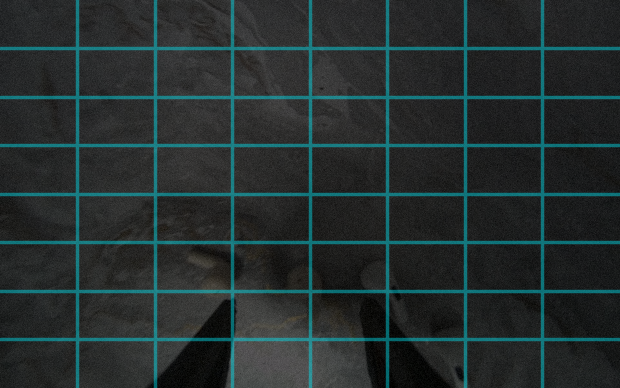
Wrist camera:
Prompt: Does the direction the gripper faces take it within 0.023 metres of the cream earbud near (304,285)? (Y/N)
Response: Y

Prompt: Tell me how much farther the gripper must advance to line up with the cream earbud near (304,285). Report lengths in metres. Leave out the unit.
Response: 0.022

